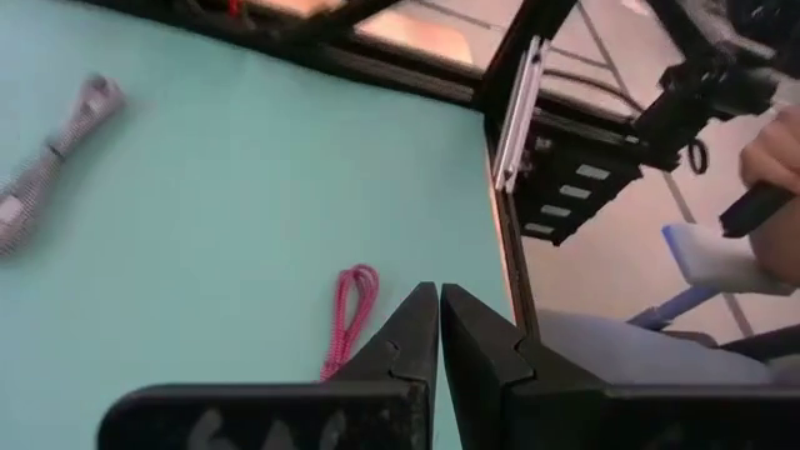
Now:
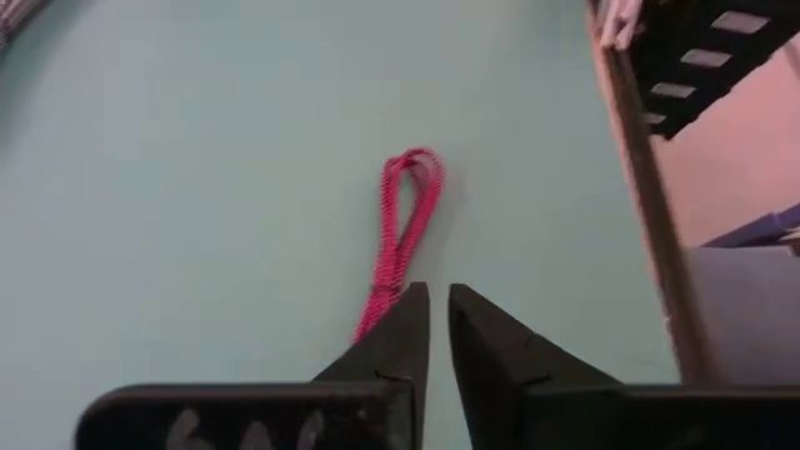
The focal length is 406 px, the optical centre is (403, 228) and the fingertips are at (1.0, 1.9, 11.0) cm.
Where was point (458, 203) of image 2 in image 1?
[386, 306]
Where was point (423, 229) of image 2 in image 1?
[363, 322]
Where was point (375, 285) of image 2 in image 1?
[328, 361]
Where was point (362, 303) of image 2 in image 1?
[317, 374]
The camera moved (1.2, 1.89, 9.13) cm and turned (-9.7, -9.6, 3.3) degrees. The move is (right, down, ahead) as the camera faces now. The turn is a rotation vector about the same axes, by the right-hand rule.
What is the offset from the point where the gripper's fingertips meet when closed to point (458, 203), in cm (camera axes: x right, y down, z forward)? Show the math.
Match in image 1: (386, 306)
Lens distortion: small
Corrected for the turn = (386, 306) rotated by (9.7, 9.6, -3.3) degrees = (457, 235)
Disparity in y = 235 - 203 = 32 px
Pixels from centre = 235 - 228 = 7 px
Depth = (focal length * move down - pixels from centre * move ahead) / disparity = (406 * 1.89 - 7 * 9.13) / 32 = (767.34 - 63.91) / 32 = 703.43 / 32 = 22.0 cm
Right of the camera = (x - centre x) * depth / focal length = (458 - 403) * 22.0 / 406 = 3.0 cm
Down from the camera = (y - centre y) * depth / focal length = (203 - 228) * 22.0 / 406 = -1.4 cm
Offset = (right, down, depth) - fingertips = (3.0, -1.4, 22.0) - (1.0, 1.9, 11.0) = (2.0, -3.3, 11.0) cm
Between the fingers? no
